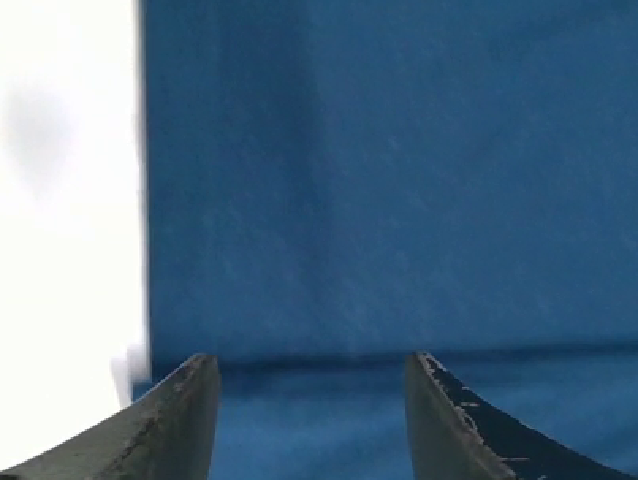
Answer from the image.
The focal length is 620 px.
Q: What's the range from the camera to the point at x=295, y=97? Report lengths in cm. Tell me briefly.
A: 23.4 centimeters.
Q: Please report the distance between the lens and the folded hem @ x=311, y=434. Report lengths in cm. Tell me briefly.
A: Around 25.1 centimeters.
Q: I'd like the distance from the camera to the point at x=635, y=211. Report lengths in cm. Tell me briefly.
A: 27.1 centimeters.
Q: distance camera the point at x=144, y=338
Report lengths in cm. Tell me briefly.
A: Somewhere near 23.7 centimeters.
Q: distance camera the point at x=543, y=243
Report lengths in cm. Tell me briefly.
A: Depth: 26.4 centimeters.
